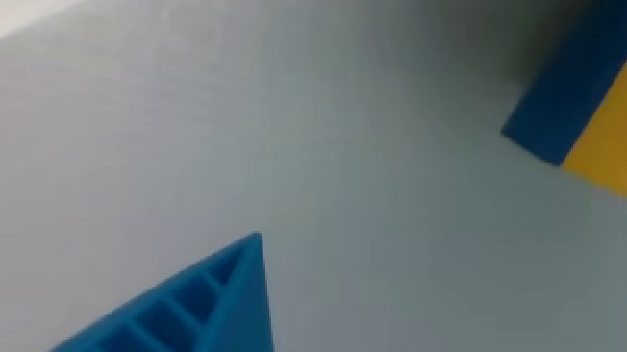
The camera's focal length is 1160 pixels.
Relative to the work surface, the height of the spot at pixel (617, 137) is 34mm.
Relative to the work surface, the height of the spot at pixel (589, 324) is 0mm.
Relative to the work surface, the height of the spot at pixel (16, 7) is 45mm.
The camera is 366mm above the work surface.
